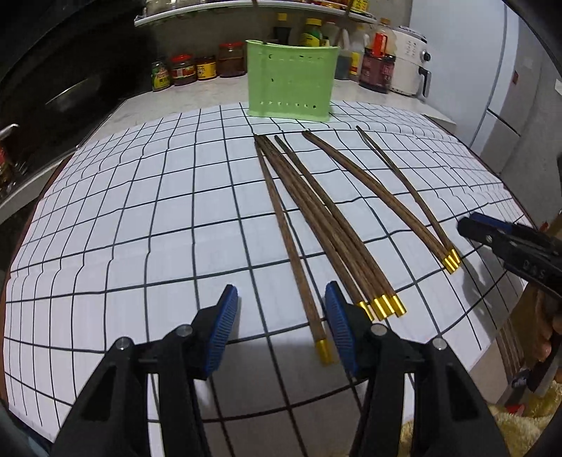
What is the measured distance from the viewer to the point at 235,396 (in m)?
0.10

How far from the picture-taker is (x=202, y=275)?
143 mm

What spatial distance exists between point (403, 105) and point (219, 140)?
59.8 cm

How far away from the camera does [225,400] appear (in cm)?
9.5

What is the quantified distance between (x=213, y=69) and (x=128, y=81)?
0.33 metres

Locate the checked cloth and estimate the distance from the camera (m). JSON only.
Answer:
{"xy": [141, 218], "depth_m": 0.172}

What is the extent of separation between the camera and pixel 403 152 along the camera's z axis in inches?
11.00

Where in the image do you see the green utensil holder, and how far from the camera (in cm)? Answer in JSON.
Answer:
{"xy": [290, 84], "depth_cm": 27.3}

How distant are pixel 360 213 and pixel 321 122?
214 mm

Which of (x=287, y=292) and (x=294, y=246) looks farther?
(x=294, y=246)

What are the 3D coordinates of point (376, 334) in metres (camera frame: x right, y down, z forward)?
(0.036, 0.037, 0.071)

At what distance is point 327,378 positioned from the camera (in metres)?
0.11

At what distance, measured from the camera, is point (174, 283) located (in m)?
0.14

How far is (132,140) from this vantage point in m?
0.28

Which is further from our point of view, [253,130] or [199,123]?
[199,123]

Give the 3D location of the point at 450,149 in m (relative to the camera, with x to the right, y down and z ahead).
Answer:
(0.362, -0.186, 0.327)

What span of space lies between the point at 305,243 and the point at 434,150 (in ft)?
1.13

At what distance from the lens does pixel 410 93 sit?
61.4 cm

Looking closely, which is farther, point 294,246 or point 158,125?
point 158,125
